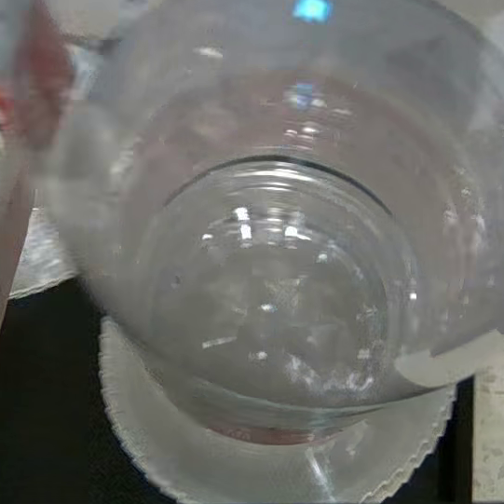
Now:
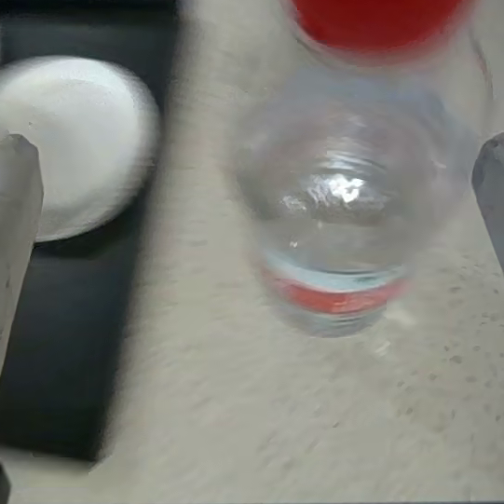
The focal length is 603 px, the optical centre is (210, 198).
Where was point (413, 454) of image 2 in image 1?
out of view
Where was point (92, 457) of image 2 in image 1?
out of view
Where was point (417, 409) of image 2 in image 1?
out of view
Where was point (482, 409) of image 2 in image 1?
out of view
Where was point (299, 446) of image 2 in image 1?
out of view
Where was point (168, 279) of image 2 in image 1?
out of view
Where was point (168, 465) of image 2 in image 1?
out of view
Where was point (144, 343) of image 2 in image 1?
out of view
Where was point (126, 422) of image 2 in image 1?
out of view
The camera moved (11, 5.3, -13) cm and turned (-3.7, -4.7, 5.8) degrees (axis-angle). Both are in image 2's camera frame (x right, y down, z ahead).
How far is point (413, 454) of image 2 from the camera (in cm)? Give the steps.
In image 1: out of view, so can't triangulate
Depth ≈ 25.1 cm
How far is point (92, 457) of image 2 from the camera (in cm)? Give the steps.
In image 1: out of view, so can't triangulate
Depth ≈ 26.7 cm
